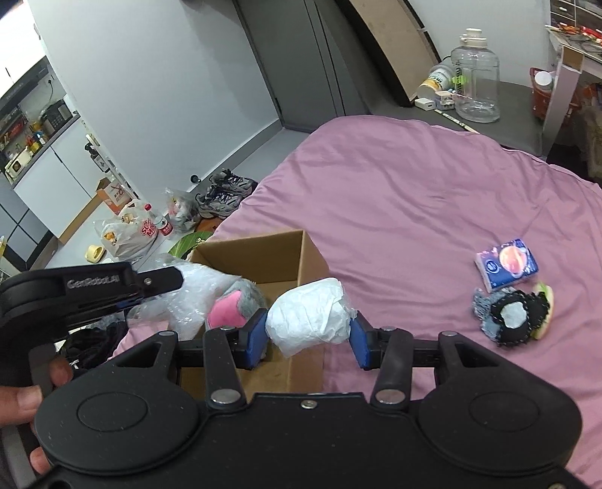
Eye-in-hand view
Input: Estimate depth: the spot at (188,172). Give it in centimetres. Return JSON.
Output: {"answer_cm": 134.2}
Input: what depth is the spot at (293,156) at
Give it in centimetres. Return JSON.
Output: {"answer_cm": 56.2}
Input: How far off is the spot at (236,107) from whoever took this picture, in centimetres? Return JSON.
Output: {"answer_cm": 138.0}
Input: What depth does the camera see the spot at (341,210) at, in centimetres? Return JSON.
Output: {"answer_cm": 43.8}
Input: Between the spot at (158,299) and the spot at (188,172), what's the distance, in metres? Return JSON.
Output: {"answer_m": 1.335}
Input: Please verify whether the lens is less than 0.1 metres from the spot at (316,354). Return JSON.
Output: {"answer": false}
